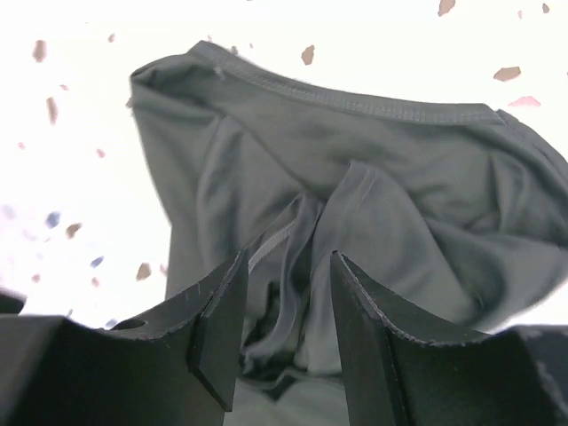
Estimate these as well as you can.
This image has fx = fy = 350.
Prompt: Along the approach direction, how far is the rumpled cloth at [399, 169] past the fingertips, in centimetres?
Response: That'd be 8.2 centimetres.

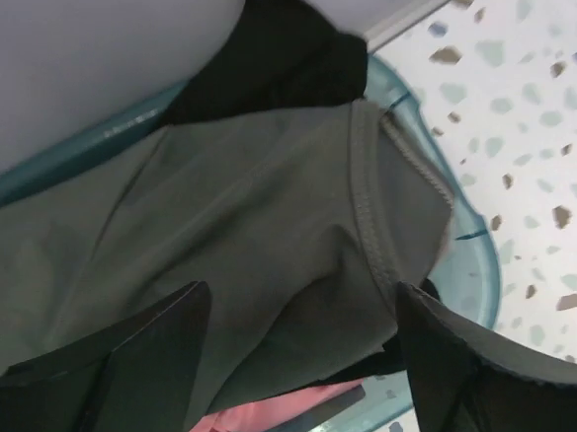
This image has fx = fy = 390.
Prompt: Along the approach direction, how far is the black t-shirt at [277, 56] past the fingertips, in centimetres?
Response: That'd be 14.4 centimetres.

